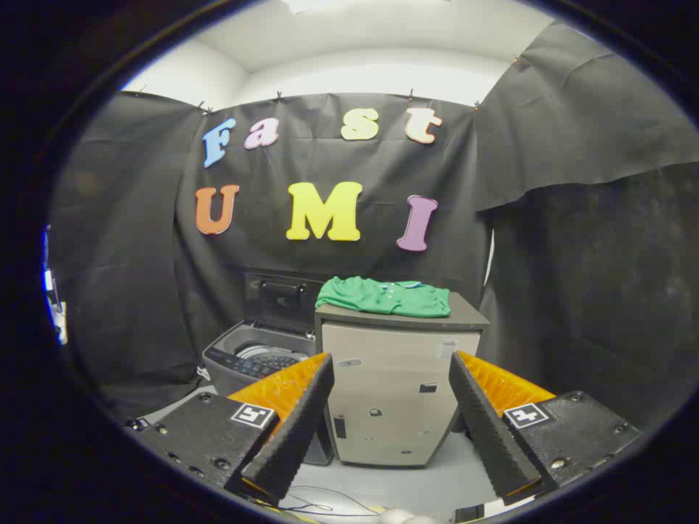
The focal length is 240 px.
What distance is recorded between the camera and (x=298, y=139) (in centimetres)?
105.0

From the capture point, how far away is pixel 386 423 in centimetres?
55.0

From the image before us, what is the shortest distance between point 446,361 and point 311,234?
2.834 feet

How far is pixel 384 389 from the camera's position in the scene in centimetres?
51.7

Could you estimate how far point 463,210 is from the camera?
0.976 meters

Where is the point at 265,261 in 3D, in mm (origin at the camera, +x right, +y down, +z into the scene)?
(-435, -3, 1152)

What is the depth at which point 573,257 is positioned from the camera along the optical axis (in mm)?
416

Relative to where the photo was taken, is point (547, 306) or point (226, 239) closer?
point (547, 306)

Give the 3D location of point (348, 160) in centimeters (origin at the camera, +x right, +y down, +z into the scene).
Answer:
(-2.6, -56.1, 104.1)

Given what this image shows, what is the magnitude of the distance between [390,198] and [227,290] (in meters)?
1.040

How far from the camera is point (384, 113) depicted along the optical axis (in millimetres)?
985

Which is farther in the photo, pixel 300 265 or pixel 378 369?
pixel 300 265

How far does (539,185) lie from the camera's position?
457mm

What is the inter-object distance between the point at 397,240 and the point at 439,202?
0.293 m

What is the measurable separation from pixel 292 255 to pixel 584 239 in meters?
1.163

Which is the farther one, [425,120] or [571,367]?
[425,120]

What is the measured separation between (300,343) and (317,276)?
16.74 inches

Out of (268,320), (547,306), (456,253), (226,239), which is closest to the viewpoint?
(547,306)

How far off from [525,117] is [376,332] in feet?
2.938

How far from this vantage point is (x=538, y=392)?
0.217ft

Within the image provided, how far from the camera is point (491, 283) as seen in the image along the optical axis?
937mm

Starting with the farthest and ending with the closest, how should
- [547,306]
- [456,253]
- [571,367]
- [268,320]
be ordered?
[456,253] → [268,320] → [547,306] → [571,367]

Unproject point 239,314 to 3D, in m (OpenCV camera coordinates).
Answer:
(-0.643, 0.335, 1.209)
